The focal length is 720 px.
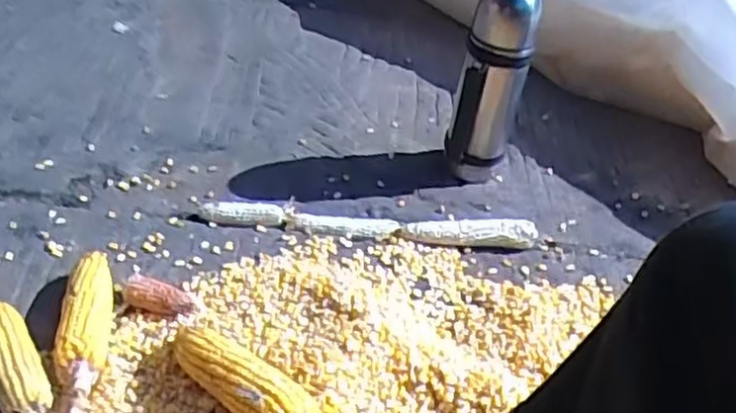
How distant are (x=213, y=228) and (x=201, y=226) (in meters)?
0.016

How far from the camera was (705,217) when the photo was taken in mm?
383

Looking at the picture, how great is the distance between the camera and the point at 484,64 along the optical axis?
1.010 meters

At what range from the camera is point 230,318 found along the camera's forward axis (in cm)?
86.3

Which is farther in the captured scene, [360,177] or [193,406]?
[360,177]

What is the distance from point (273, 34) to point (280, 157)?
36.2 cm

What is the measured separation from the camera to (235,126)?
1.156 metres

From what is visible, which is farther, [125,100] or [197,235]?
[125,100]

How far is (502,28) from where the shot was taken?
1.031 m

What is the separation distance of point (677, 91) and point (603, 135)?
0.559 feet

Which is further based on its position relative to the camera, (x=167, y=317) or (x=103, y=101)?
(x=103, y=101)

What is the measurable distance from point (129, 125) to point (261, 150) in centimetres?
21.0

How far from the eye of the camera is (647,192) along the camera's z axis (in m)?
1.189

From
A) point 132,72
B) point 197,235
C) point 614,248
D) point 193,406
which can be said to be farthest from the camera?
point 132,72

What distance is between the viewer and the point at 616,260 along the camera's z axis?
1.065 m

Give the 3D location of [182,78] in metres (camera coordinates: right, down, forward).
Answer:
(-0.316, -0.218, 1.233)

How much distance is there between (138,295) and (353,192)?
36.0 cm

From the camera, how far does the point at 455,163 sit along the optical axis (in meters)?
1.139

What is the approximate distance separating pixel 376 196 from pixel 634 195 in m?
0.433

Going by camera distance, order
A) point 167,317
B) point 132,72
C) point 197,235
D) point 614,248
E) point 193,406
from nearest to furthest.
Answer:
point 193,406, point 167,317, point 197,235, point 614,248, point 132,72

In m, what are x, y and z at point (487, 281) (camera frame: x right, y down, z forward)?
(0.161, 0.101, 0.981)

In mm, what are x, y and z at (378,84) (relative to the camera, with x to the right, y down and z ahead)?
(19, -218, 1293)

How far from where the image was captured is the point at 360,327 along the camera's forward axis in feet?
2.670
